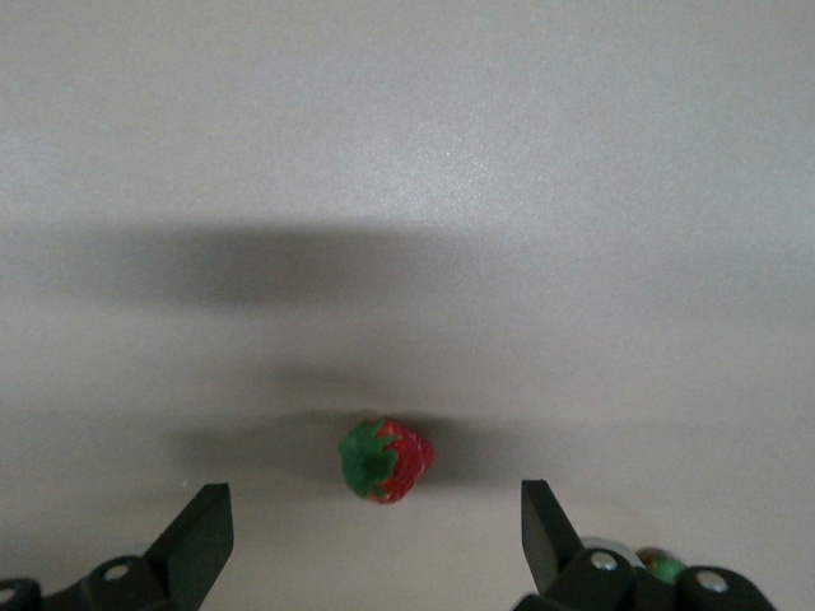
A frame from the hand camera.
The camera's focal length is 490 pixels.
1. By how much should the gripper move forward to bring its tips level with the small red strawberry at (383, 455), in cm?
2.4 centimetres along the approach axis.
